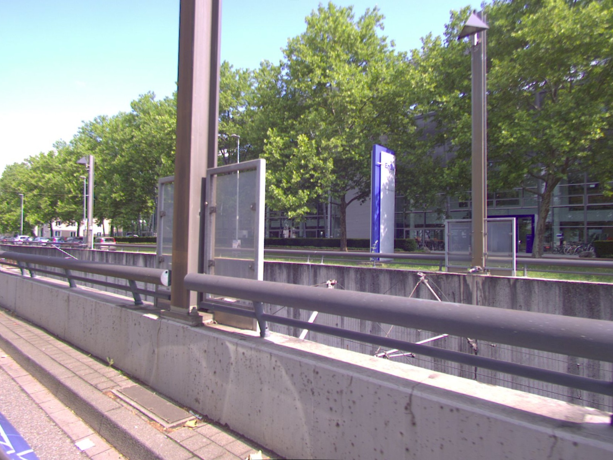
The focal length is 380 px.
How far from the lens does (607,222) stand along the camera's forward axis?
42.2 metres

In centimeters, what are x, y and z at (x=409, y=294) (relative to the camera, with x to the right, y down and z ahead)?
(270, 166, 1009)

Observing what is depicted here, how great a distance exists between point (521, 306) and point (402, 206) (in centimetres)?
1156

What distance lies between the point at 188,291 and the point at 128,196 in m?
32.7

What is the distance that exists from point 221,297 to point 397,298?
7722mm

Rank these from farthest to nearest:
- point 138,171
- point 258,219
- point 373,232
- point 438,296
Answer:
point 138,171, point 438,296, point 258,219, point 373,232

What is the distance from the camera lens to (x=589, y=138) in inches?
587

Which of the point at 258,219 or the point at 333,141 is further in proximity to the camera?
the point at 258,219

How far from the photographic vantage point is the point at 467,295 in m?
9.12

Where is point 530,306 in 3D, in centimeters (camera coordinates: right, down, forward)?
(477, 159, 826)

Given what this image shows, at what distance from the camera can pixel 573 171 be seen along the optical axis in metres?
20.2

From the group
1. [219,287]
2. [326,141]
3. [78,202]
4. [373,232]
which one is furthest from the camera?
[78,202]

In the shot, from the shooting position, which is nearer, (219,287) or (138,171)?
(219,287)

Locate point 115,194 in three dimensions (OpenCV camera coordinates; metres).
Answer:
(-22.44, -3.99, 44.37)

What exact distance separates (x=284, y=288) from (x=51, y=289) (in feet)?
27.6

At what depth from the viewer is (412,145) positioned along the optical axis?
2441cm

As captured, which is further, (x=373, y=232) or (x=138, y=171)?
(x=138, y=171)

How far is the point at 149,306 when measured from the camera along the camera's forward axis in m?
19.0

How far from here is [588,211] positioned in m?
41.4

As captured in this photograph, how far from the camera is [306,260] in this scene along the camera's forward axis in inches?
102

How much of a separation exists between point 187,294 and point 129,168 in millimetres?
32554

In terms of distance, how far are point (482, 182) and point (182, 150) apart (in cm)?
2387

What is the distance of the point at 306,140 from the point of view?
2.61m
